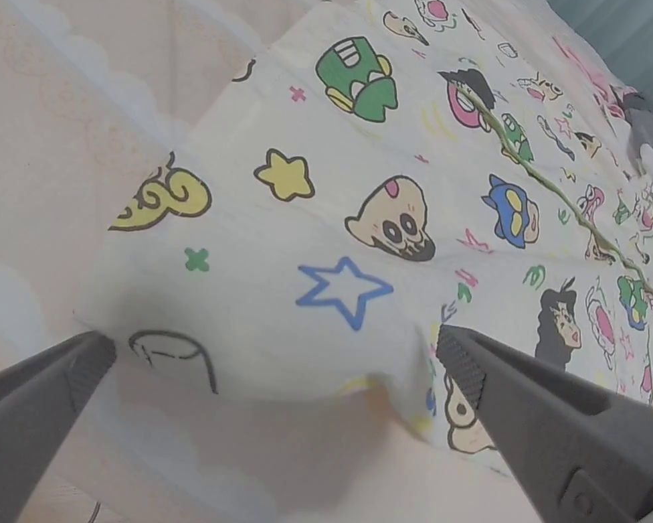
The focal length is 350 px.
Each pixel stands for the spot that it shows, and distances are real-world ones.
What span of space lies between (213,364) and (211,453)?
25mm

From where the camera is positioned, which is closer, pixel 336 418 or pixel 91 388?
pixel 91 388

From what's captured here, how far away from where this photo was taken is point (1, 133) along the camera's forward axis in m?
0.077

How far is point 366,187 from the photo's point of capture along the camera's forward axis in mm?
148

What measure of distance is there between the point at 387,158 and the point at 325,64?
2.23 inches

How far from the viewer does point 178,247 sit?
0.099 metres

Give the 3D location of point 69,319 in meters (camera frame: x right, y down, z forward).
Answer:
(-0.067, 0.019, 0.080)

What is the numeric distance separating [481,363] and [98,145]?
129mm

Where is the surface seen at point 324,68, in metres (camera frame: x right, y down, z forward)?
(0.001, -0.094, 0.155)

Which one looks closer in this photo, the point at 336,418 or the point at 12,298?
the point at 12,298

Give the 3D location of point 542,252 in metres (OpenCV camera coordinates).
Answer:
(0.132, 0.001, 0.203)

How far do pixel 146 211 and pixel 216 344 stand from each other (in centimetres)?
4.5

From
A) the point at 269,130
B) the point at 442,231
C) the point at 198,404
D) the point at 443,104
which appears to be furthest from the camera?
the point at 443,104

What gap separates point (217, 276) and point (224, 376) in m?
0.029

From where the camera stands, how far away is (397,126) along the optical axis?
17.1 cm

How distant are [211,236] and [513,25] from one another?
602mm

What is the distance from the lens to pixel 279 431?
10.2 centimetres

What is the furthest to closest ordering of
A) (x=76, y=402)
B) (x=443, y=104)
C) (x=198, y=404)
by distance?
(x=443, y=104) → (x=198, y=404) → (x=76, y=402)

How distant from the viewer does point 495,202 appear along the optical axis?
0.618ft

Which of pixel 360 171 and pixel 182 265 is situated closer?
pixel 182 265

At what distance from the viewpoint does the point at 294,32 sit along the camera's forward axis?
143 millimetres

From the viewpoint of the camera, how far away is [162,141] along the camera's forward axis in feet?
0.353

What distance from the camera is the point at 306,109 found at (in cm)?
14.4
